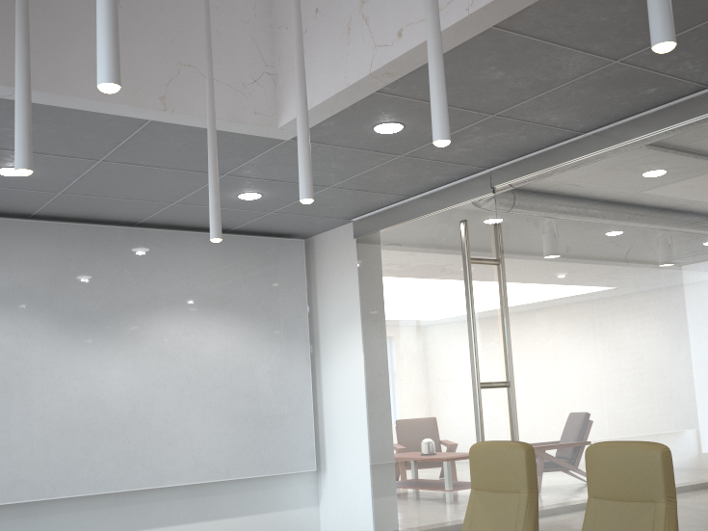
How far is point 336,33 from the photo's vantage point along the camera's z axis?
5.18 metres

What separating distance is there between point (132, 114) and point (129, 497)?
4.15 meters

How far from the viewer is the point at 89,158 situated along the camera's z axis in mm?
6150

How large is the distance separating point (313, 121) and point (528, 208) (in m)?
2.06

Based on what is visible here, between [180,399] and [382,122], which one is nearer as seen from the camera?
[382,122]

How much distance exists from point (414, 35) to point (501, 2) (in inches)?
23.2

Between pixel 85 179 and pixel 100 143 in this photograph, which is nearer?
pixel 100 143

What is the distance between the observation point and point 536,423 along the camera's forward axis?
6596 millimetres

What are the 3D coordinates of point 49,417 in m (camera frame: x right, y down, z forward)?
(-2.67, 1.34, 7.43)

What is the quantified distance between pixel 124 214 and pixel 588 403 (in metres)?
4.43

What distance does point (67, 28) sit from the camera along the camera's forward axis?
4.99m

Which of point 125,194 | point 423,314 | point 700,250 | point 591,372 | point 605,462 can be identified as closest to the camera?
point 605,462

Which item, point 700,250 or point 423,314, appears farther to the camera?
point 423,314

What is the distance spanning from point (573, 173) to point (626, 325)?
1218mm

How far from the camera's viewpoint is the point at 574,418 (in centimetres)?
629

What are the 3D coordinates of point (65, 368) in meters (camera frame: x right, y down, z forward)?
(-2.58, 0.92, 7.58)

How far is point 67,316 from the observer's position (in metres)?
7.67

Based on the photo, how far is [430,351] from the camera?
7.66 metres

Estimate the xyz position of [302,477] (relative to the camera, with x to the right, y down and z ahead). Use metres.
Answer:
(-0.54, 2.26, 9.03)

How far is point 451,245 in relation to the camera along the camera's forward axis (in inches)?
295

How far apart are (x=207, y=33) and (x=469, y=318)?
10.4 feet

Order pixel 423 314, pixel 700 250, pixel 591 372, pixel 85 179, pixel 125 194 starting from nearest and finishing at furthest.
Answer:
pixel 700 250 < pixel 591 372 < pixel 85 179 < pixel 125 194 < pixel 423 314

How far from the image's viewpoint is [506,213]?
6.97m
